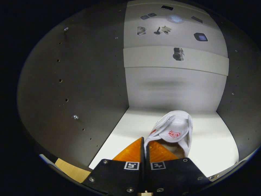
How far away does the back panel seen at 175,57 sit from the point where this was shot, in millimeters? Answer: 195 mm
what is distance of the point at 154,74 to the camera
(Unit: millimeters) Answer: 239 mm
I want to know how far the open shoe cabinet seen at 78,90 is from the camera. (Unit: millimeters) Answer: 124 mm
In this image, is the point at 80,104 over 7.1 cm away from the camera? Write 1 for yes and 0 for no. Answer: 1
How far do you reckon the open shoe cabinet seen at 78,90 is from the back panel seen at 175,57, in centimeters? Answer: 24.2 cm
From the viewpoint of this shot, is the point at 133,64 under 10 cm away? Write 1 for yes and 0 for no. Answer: 0
